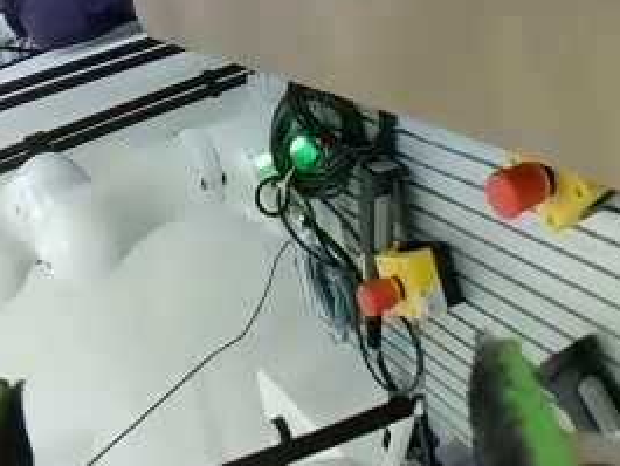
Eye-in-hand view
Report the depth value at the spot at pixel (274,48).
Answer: 79.6 cm
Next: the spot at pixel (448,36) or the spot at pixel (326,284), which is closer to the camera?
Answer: the spot at pixel (448,36)
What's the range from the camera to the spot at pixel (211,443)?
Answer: 186.9 cm
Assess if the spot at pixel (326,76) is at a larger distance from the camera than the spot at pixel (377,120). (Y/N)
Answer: N
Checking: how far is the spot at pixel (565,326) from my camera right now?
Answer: 76.9 cm
